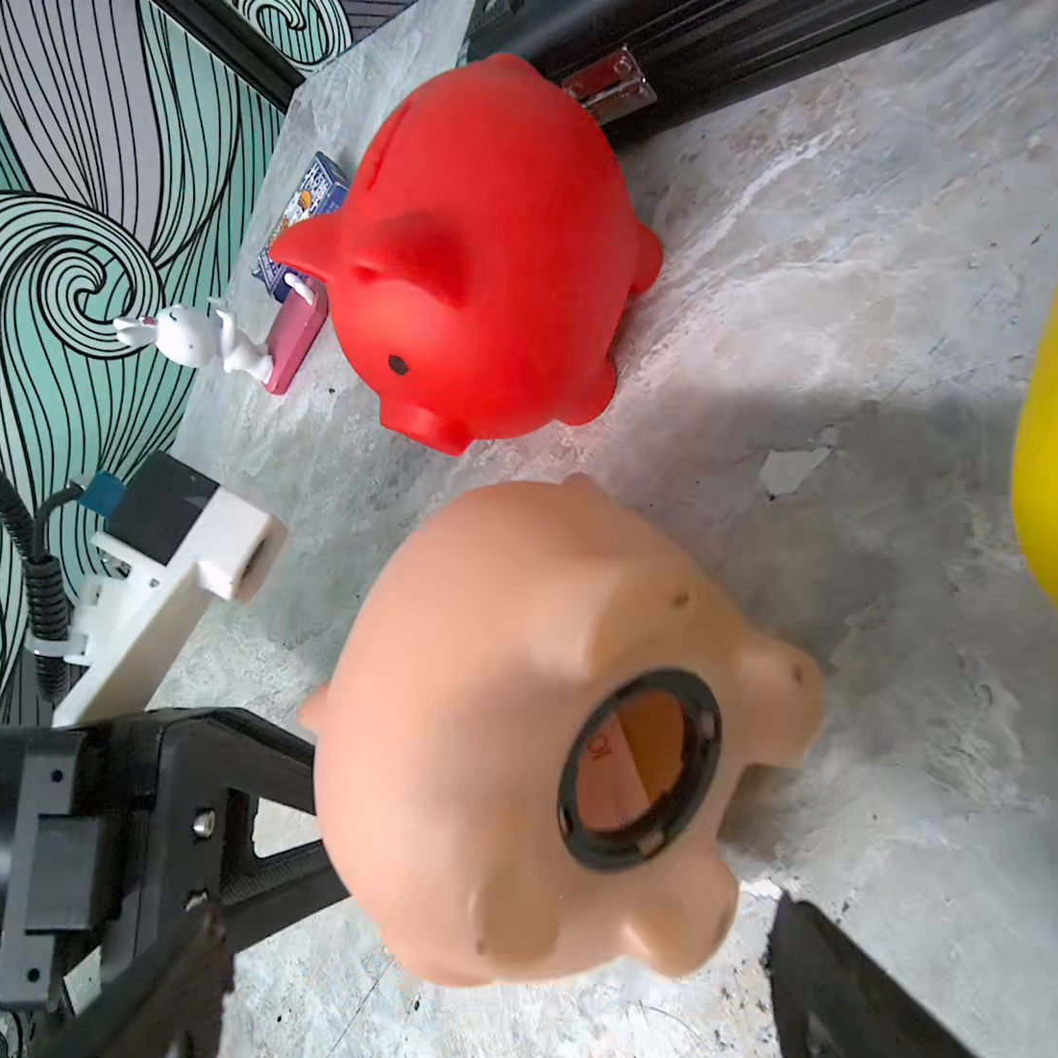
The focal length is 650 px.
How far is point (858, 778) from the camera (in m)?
0.16
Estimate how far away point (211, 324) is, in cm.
42.3
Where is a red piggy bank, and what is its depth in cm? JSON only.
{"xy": [491, 252], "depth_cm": 19.4}
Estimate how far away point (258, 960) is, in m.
0.30
